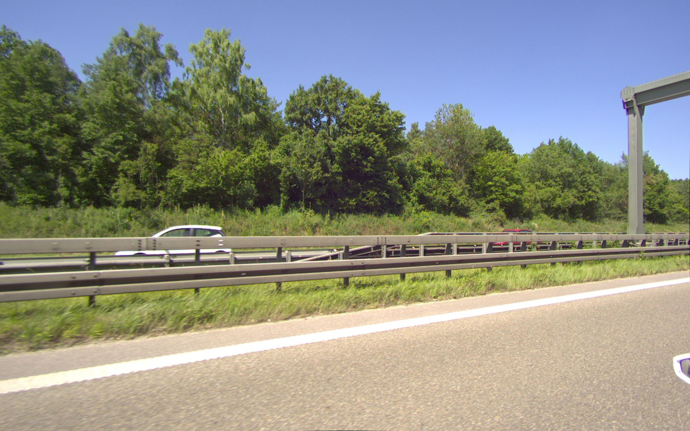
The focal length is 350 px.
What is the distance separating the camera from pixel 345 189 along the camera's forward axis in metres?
37.4

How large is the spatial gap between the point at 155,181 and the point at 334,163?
15.6 m

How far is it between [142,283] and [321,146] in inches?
1145

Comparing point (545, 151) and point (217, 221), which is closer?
point (217, 221)

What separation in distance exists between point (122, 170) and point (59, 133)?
4860 mm

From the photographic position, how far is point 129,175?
86.5 feet

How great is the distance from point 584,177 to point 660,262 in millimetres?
55096

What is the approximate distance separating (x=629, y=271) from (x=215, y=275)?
11294mm

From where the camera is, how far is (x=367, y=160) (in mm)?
35206

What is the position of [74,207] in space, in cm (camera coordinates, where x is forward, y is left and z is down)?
(2524, 1949, -77)

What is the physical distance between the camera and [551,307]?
606 cm

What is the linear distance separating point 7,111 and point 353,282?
102ft

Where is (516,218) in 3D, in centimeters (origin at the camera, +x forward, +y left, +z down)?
(4888, -2337, 9)

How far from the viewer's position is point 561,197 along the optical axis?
52.6m

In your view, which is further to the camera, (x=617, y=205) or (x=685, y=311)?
(x=617, y=205)

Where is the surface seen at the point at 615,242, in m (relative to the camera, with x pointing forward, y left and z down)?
(12.12, -9.18, 0.82)

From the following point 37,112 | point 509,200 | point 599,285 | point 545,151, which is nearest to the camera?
point 599,285

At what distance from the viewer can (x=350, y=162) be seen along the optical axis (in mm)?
38253

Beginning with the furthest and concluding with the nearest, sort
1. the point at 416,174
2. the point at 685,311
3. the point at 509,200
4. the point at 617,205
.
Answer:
the point at 617,205 → the point at 509,200 → the point at 416,174 → the point at 685,311

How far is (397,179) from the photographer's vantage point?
1630 inches

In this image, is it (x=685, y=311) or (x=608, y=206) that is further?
(x=608, y=206)

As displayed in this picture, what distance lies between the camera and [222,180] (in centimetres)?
3045

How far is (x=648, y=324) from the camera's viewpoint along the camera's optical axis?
516cm
